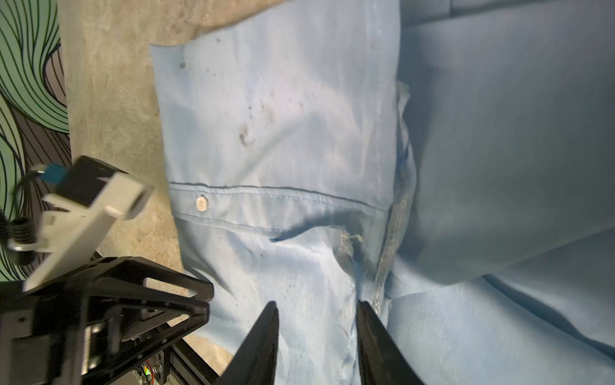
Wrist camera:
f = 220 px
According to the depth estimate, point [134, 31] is 26.1 centimetres from the camera.
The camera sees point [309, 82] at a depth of 12.0 centimetres.
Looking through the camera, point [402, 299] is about 14.1 centimetres away.
